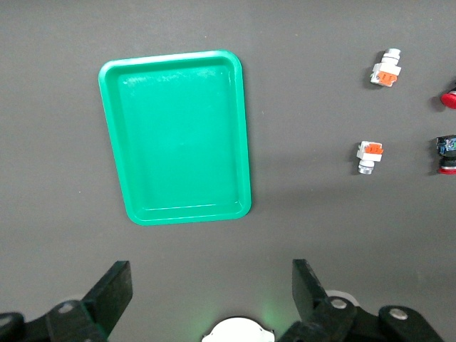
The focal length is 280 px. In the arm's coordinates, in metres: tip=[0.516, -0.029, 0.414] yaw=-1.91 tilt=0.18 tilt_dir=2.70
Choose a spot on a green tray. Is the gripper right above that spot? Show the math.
Green tray: at (177, 135)
Where the gripper would land: (228, 150)
Offset right in the picture: about -0.102 m
Offset up in the picture: about 0.035 m
Picture right, in the arm's axes = (cos(yaw), sin(yaw)) = (cos(-1.91), sin(-1.91)) = (-0.333, -0.943)
Picture up, in the arm's axes = (-sin(yaw), cos(yaw)) = (0.943, -0.333)
Move = offset right * picture right + offset up * picture up = -0.102 * (-0.333, -0.943) + 0.035 * (0.943, -0.333) = (0.067, 0.085) m
New position = tip + move = (0.516, -0.029) + (0.067, 0.085) = (0.583, 0.056) m
Distance to move = sqrt(0.067^2 + 0.085^2) = 0.108 m
Lined up (within 0.02 m)? 0.108 >= 0.02, so no
